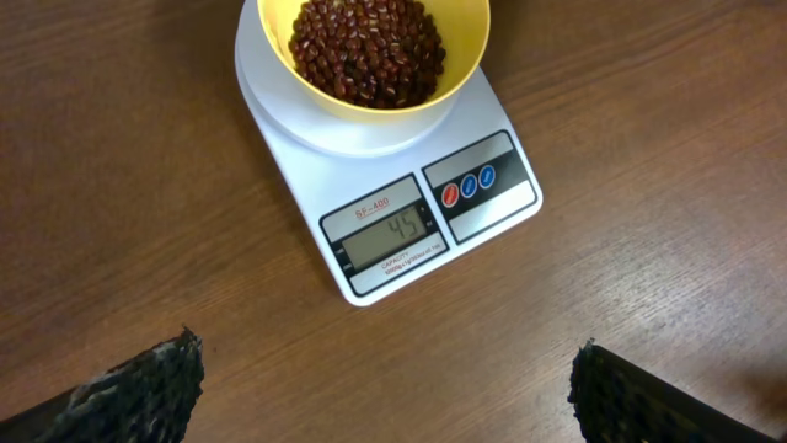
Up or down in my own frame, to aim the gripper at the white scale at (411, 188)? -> Move the gripper down.
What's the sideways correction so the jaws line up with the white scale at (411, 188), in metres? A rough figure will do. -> 0.01 metres right, approximately.
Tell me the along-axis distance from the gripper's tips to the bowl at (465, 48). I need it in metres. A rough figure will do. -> About 0.18 metres along the axis.
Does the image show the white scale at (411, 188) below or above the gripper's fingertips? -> In the image, the white scale at (411, 188) is above the gripper's fingertips.
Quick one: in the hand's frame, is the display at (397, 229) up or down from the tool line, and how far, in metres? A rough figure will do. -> You'd move 0.04 metres down.
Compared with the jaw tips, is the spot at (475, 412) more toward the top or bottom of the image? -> The spot at (475, 412) is nearer the bottom of the image than the jaw tips.
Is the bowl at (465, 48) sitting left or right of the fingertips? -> The answer is right.
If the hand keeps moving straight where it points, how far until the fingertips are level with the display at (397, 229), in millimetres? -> About 156 millimetres along the axis.
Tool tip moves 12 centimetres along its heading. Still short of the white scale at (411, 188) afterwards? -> Yes.
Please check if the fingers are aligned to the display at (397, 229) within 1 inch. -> No.
